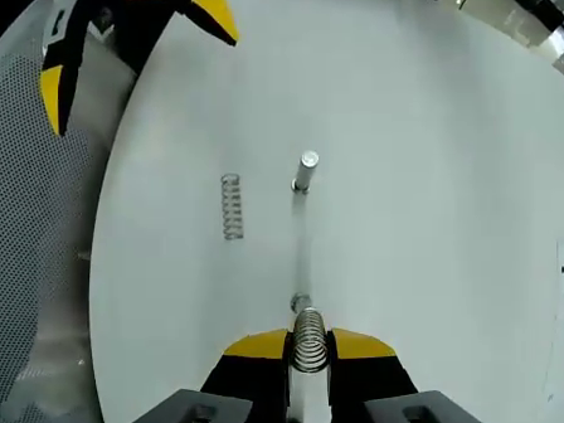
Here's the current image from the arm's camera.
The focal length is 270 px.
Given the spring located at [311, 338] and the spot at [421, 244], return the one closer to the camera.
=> That's the spring located at [311, 338].
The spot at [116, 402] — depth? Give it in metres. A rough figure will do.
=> Maybe 0.17 metres.
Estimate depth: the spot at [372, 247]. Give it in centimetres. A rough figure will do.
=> The spot at [372, 247] sits about 21 centimetres away.
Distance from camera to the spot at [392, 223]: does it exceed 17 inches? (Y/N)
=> N.
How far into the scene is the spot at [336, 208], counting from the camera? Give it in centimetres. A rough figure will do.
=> Roughly 22 centimetres from the viewpoint.
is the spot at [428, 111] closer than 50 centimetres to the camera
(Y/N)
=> Y.
